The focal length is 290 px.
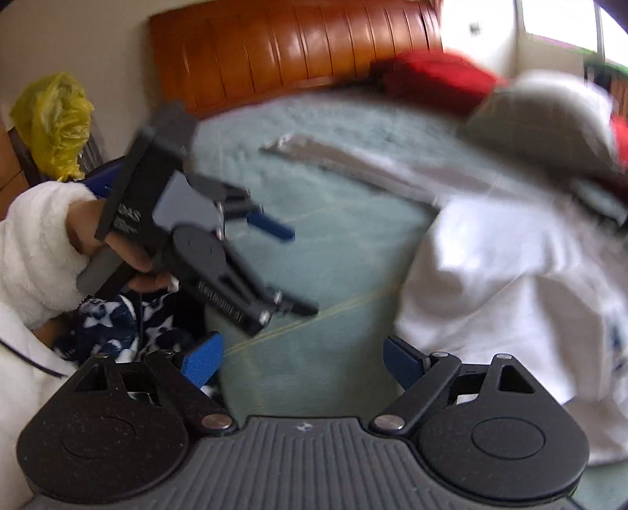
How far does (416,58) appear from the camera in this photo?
833 mm

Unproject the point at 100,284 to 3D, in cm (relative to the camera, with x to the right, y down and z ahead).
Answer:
(-15.9, 1.2, 18.8)

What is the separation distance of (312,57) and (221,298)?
1.290 metres

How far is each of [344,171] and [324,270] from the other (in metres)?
0.233

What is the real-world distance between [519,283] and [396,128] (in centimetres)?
58.3

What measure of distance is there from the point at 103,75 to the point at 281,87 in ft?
2.603

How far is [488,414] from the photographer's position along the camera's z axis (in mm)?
52

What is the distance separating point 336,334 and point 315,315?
0.092 feet

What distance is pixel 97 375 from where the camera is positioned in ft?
0.228

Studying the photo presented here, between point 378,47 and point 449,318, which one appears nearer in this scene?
point 449,318

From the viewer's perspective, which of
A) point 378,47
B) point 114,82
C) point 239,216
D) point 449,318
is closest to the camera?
point 449,318

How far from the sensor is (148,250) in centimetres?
17.3

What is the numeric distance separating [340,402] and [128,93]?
1.333 m

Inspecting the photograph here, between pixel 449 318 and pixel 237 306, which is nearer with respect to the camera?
pixel 237 306

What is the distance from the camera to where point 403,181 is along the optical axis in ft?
1.314

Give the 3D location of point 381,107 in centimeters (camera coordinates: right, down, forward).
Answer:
(24.6, -51.4, 80.6)

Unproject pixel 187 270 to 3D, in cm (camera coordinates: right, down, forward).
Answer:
(-7.0, 0.1, 16.7)

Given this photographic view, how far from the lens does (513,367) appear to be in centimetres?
7.1

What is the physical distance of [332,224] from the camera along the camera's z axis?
357mm

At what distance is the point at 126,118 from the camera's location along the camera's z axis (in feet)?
3.149

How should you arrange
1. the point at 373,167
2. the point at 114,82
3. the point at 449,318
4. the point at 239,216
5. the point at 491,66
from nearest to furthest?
1. the point at 449,318
2. the point at 239,216
3. the point at 373,167
4. the point at 114,82
5. the point at 491,66

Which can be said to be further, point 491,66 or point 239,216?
point 491,66

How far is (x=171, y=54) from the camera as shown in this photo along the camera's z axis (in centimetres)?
83.4
